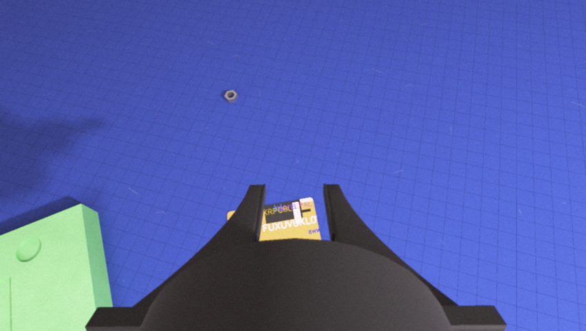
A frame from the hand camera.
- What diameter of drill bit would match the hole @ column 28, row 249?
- 2.3 centimeters
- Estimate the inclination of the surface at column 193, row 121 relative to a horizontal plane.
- 0°
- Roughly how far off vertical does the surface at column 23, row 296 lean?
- 90°
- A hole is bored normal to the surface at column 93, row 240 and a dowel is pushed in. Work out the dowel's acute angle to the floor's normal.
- 90°
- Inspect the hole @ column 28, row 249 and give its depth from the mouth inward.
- 0.4 centimeters
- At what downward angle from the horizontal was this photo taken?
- 63°
